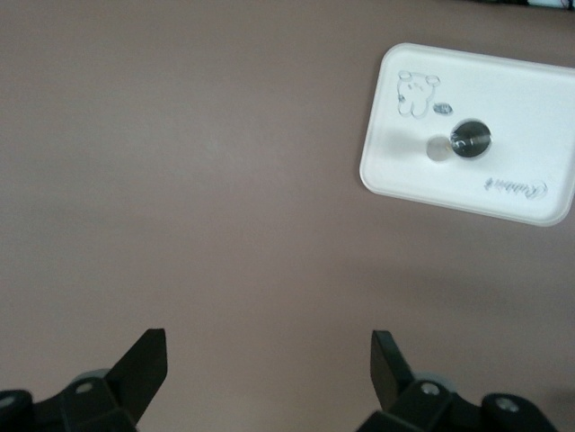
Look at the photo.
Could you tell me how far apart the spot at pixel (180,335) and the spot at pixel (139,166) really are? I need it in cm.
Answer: approx. 29.8 centimeters
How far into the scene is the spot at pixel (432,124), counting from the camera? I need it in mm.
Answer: approx. 523 millimeters
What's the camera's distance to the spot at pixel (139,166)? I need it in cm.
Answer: approx. 57.9 centimeters
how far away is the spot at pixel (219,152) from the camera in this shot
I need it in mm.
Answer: approx. 563 millimeters
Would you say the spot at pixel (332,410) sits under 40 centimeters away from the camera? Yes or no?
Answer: no
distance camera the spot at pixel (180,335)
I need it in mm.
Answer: approx. 604 millimeters
